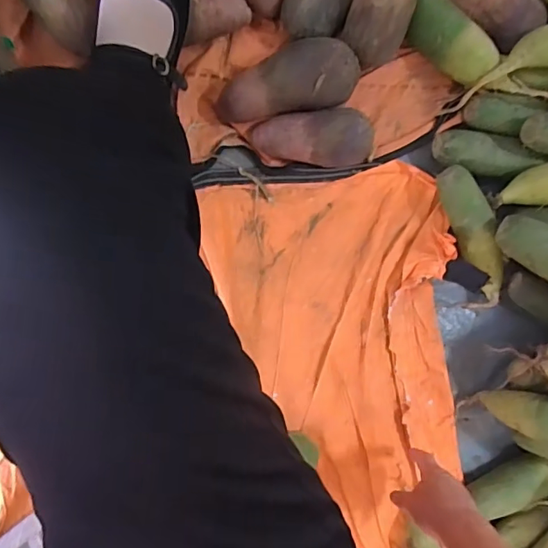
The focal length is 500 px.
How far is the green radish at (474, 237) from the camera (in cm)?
64.5
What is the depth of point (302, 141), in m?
0.583
